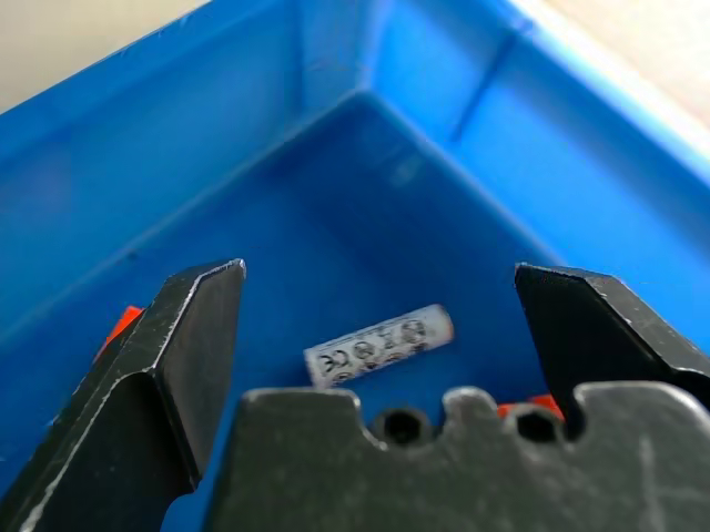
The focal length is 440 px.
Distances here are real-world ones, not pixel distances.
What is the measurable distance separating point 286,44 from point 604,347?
5.86 inches

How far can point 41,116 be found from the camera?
11.9 cm

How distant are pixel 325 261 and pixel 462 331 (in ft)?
0.209

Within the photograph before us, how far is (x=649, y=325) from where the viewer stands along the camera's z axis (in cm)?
6.4

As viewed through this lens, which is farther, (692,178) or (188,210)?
(188,210)

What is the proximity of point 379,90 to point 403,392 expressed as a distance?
0.448 feet

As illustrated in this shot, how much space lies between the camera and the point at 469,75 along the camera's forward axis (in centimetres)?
17.1

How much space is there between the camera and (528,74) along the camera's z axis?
15.3 cm

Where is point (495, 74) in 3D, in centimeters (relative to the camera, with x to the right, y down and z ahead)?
(5.5, -7.1, 16.3)

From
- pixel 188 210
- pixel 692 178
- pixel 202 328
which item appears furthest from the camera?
pixel 188 210

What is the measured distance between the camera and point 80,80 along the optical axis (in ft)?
0.398

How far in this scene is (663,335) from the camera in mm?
62

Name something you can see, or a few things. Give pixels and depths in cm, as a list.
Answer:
- silver battery (379,346): 16.8 cm

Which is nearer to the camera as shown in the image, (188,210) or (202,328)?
(202,328)

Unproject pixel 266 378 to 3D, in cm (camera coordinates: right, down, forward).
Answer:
(-3.1, 4.3, 16.7)

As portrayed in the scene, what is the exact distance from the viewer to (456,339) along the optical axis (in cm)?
17.8

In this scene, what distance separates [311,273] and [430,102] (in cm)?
9.1

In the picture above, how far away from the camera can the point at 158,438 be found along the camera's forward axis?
0.202 ft
